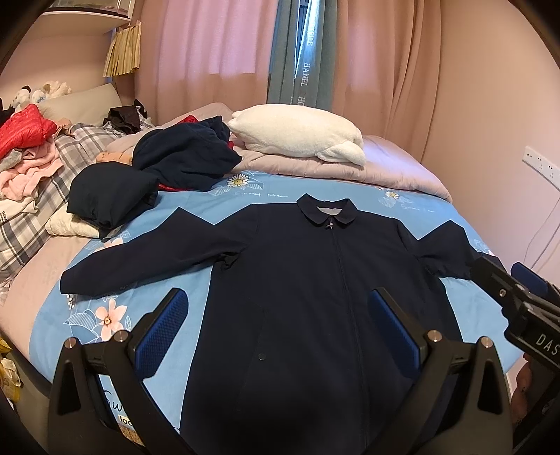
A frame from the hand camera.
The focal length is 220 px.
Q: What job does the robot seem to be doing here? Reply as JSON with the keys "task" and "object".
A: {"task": "folding clothes", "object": "dark jacket"}
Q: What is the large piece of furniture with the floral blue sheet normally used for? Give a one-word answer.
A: Sleeping
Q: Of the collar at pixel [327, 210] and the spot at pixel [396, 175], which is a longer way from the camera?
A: spot at pixel [396, 175]
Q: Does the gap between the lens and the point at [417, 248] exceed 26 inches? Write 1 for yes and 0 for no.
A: 0
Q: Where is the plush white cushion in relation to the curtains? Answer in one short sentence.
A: The plush white cushion is on the bed in front of the curtains.
